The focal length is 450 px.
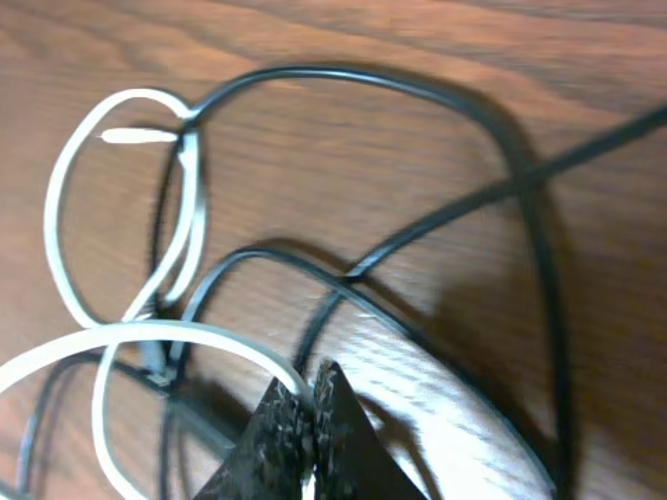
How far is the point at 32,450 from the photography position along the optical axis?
0.670 feet

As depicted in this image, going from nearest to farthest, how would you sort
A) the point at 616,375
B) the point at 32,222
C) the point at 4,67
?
the point at 616,375, the point at 32,222, the point at 4,67

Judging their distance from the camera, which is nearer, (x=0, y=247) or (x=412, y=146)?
(x=412, y=146)

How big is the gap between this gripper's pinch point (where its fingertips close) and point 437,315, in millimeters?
51

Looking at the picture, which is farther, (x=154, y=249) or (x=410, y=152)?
(x=154, y=249)

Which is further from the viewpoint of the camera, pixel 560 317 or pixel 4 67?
pixel 4 67

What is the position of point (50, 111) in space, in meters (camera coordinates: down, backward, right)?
(-0.072, -0.221, -0.147)

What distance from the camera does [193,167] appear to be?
0.563 feet

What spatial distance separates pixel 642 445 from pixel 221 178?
143 millimetres

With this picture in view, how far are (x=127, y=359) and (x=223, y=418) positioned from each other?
0.05 meters

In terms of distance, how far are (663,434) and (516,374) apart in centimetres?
3.0

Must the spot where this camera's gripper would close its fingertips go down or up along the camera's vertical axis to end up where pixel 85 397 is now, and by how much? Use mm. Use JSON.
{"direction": "down", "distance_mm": 31}

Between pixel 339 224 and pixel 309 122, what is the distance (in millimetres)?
37

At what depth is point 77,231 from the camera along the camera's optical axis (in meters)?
0.20

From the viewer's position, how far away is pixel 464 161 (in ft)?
0.42

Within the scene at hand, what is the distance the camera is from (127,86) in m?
0.20

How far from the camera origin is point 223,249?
16.2cm

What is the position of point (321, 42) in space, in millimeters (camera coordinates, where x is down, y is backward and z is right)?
(-70, -151, -4)

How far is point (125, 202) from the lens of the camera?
0.19 meters

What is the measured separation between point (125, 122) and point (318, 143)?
10.0cm

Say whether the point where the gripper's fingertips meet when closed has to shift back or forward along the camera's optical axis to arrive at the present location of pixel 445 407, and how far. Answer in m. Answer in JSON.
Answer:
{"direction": "forward", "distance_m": 0.029}

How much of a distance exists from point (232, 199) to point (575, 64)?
11.1cm

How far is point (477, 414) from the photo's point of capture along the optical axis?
0.394 ft

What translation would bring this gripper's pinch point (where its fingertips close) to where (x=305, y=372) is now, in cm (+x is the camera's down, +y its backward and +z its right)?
(0.4, -4.8, -0.1)

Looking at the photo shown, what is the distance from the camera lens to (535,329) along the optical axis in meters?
0.12

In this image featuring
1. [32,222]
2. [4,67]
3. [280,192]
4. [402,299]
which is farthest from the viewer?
[4,67]

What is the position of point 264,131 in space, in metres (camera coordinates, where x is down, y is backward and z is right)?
(-0.042, -0.158, -0.025)
